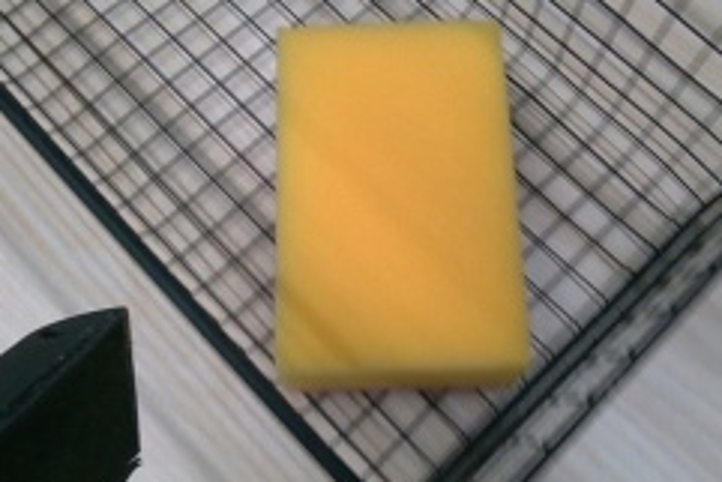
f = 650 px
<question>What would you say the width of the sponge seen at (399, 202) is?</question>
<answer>6.7 cm</answer>
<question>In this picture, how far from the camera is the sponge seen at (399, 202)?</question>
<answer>18.4 cm</answer>
